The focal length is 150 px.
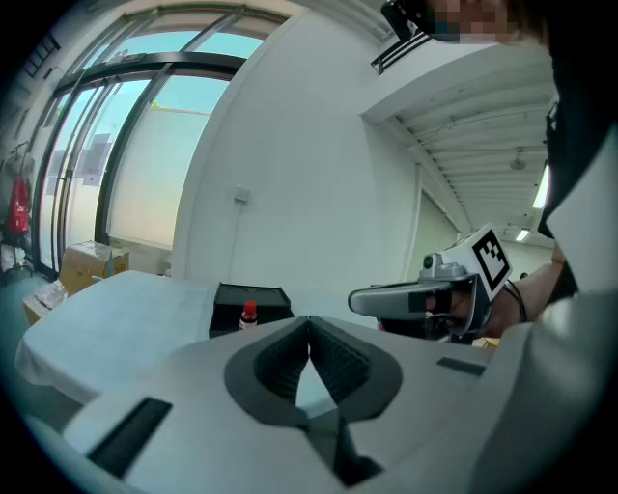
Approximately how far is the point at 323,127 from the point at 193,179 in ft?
3.444

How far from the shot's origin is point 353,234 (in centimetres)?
123.9

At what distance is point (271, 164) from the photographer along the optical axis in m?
0.896

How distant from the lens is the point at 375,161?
4.142 feet

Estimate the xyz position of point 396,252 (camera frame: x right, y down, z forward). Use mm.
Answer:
(1000, 66, 1545)

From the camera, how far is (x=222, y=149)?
29.63 inches

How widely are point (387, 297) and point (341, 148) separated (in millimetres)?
1335

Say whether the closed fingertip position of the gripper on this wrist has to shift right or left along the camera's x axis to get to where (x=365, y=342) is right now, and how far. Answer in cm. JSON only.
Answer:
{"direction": "right", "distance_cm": 2.3}

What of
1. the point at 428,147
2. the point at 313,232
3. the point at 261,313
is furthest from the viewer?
the point at 428,147

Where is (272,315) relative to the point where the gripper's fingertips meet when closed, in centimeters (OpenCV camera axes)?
(-13.0, 17.5, 33.4)

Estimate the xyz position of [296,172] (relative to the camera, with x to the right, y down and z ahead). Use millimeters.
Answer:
(-93, -532, 972)

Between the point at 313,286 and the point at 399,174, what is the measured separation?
1.581 metres

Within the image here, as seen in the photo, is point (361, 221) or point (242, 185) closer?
point (242, 185)

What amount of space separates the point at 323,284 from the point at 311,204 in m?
0.643

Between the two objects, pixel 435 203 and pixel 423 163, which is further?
pixel 435 203

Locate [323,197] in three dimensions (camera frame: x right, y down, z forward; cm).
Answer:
(10.7, -37.9, 108.0)

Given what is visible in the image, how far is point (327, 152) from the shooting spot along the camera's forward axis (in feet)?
3.439

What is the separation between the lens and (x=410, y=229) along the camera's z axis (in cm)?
164.3

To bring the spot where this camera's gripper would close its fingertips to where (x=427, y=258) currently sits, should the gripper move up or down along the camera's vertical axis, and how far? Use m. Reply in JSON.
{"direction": "up", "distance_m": 0.038}

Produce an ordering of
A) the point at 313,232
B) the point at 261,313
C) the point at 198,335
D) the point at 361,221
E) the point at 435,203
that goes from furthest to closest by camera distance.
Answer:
the point at 435,203, the point at 361,221, the point at 313,232, the point at 261,313, the point at 198,335

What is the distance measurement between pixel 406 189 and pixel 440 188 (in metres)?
1.263

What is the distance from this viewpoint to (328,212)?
111.1 cm

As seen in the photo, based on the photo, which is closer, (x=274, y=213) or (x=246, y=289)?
(x=246, y=289)

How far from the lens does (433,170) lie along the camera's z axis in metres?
1.674

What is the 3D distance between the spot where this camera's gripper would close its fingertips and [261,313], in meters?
0.392

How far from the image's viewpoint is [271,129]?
33.63 inches

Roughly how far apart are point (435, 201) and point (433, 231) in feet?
1.881
